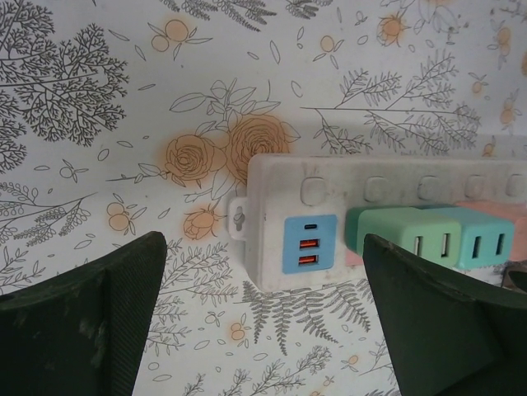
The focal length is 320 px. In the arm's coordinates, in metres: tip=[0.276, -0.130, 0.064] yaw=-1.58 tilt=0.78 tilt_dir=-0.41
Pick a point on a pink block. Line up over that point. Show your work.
Pink block: pixel (513, 212)
Spot straight below the gripper: (234, 217)
Gap right in the picture ≈ 0.169 m
Gap up in the picture ≈ 0.000 m
Picture right, in the arm's axes = (cos(yaw), sin(yaw)) = (cos(-1.58), sin(-1.58)) = (-0.009, -1.000)
Picture up, in the arm's axes = (-sin(yaw), cos(yaw)) = (1.000, -0.009)
Move = gap right × picture right + gap up × picture up = 0.169 × (-0.009, -1.000) + 0.000 × (1.000, -0.009) = (-0.002, -0.169) m
Goal = tip + move = (0.276, -0.130) + (-0.002, -0.169) = (0.274, -0.299) m
Distance to move = √((-0.002)² + (-0.169)²) = 0.169 m
Lined up before moving (within 0.02 m)? 0.169 ≥ 0.02, so no
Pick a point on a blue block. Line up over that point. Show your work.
Blue block: pixel (299, 228)
Spot straight below the gripper: (234, 217)
Gap right in the picture ≈ 0.031 m
Gap up in the picture ≈ -0.004 m
Picture right, in the arm's axes = (cos(yaw), sin(yaw)) = (cos(-1.58), sin(-1.58)) = (-0.009, -1.000)
Picture up, in the arm's axes = (-sin(yaw), cos(yaw)) = (1.000, -0.009)
Move = gap right × picture right + gap up × picture up = 0.031 × (-0.009, -1.000) + (-0.004) × (1.000, -0.009) = (-0.004, -0.031) m
Goal = tip + move = (0.276, -0.130) + (-0.004, -0.031) = (0.272, -0.161) m
Distance to move = √((-0.004)² + (-0.031)²) = 0.031 m
Lined up before moving (within 0.02 m)? 0.031 ≥ 0.02, so no
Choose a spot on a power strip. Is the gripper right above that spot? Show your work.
Power strip: pixel (306, 189)
Spot straight below the gripper: (234, 217)
Gap right in the picture ≈ 0.034 m
Gap up in the picture ≈ 0.018 m
Picture right, in the arm's axes = (cos(yaw), sin(yaw)) = (cos(-1.58), sin(-1.58)) = (-0.009, -1.000)
Picture up, in the arm's axes = (-sin(yaw), cos(yaw)) = (1.000, -0.009)
Move = gap right × picture right + gap up × picture up = 0.034 × (-0.009, -1.000) + 0.018 × (1.000, -0.009) = (0.018, -0.034) m
Goal = tip + move = (0.276, -0.130) + (0.018, -0.034) = (0.294, -0.164) m
Distance to move = √(0.018² + (-0.034)²) = 0.038 m
Lined up (within 0.02 m)? 0.038 ≥ 0.02, so no
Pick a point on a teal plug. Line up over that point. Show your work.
Teal plug: pixel (425, 233)
Spot straight below the gripper: (234, 217)
Gap right in the picture ≈ 0.074 m
Gap up in the picture ≈ 0.001 m
Picture right, in the arm's axes = (cos(yaw), sin(yaw)) = (cos(-1.58), sin(-1.58)) = (-0.009, -1.000)
Picture up, in the arm's axes = (-sin(yaw), cos(yaw)) = (1.000, -0.009)
Move = gap right × picture right + gap up × picture up = 0.074 × (-0.009, -1.000) + 0.001 × (1.000, -0.009) = (0.000, -0.074) m
Goal = tip + move = (0.276, -0.130) + (0.000, -0.074) = (0.276, -0.204) m
Distance to move = √(0.000² + (-0.074)²) = 0.074 m
Lined up before moving (within 0.02 m)? 0.074 ≥ 0.02, so no
